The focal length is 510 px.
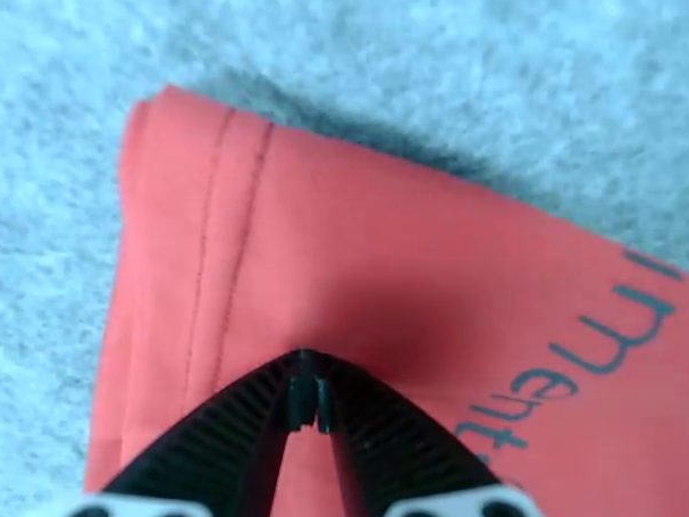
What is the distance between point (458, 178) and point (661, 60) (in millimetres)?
45

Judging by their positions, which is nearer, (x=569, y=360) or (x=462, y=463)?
(x=462, y=463)

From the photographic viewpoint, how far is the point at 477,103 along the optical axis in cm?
11.1

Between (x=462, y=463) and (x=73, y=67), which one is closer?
(x=462, y=463)

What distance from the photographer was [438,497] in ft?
0.255

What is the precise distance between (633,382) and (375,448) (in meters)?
0.078

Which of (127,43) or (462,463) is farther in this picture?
(127,43)

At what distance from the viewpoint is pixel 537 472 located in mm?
148

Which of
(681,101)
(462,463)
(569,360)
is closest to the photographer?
(462,463)

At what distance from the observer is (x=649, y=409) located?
13.5 cm

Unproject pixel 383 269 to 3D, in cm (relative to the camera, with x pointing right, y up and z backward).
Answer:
(0.9, -0.3, -11.9)

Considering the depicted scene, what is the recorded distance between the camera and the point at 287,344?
0.131m

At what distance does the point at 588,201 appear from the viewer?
4.79 inches

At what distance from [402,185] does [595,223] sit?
0.158 ft

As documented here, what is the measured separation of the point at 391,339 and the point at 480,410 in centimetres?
3.3

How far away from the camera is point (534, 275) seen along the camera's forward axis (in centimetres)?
11.8

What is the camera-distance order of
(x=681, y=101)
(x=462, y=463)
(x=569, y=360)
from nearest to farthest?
(x=462, y=463) < (x=681, y=101) < (x=569, y=360)

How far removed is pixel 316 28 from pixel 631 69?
6.4cm

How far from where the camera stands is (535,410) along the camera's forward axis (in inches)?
5.41

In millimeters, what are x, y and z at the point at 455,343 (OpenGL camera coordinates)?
(27, -21, -128)

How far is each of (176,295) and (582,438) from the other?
0.113 meters

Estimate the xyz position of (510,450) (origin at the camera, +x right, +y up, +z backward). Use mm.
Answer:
(46, -53, -145)

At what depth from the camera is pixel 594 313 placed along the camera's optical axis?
0.123 m
